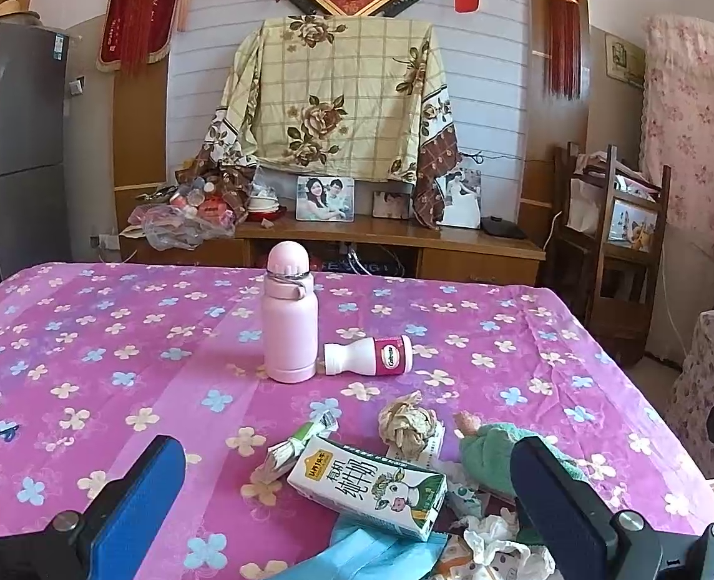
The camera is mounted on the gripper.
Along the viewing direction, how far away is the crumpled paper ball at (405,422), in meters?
0.313 m from the camera.

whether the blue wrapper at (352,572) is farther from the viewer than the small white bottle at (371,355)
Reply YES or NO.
NO.

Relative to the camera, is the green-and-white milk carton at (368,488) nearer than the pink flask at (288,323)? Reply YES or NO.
YES.

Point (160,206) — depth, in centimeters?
I'd estimate 144.8 cm.

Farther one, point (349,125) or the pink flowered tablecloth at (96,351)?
That's point (349,125).

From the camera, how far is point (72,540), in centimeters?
The camera is 4.9 cm from point (72,540).

